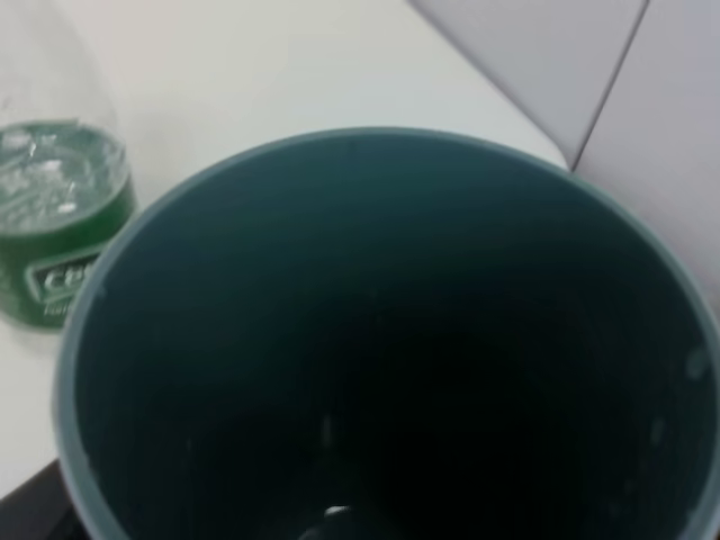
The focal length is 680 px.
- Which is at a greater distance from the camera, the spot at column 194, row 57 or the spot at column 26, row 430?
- the spot at column 194, row 57
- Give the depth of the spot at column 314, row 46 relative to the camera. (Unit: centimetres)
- 44.8cm
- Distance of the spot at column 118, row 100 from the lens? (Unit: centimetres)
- 38.4cm
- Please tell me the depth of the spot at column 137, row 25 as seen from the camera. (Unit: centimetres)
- 43.3cm
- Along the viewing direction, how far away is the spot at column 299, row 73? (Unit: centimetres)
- 42.8cm
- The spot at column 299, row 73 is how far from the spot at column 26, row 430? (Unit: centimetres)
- 27.1cm
